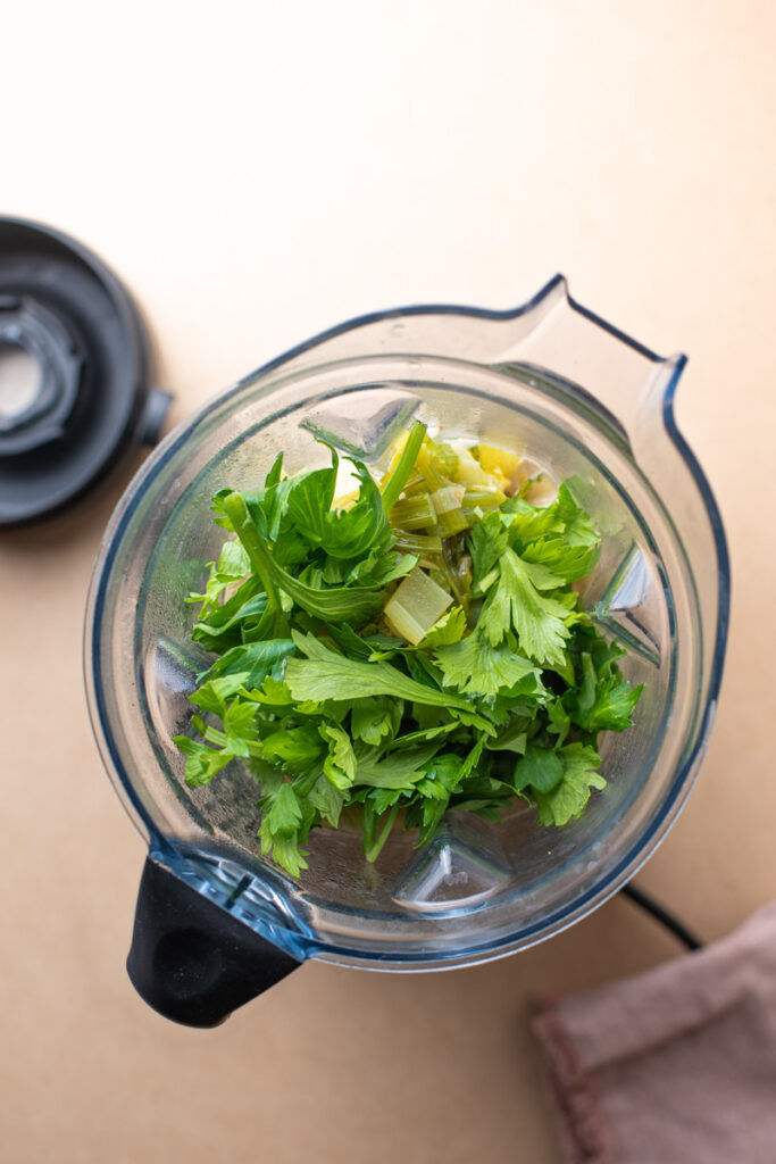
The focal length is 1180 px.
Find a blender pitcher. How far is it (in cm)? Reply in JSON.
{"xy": [469, 858], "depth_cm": 37.7}
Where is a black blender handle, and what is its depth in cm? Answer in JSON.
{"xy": [195, 954], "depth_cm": 34.4}
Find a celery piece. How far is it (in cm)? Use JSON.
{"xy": [402, 467], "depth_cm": 34.0}
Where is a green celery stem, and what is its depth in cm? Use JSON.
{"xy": [251, 543], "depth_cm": 33.2}
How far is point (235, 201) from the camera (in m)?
0.459
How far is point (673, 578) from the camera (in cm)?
38.2
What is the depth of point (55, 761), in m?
0.473
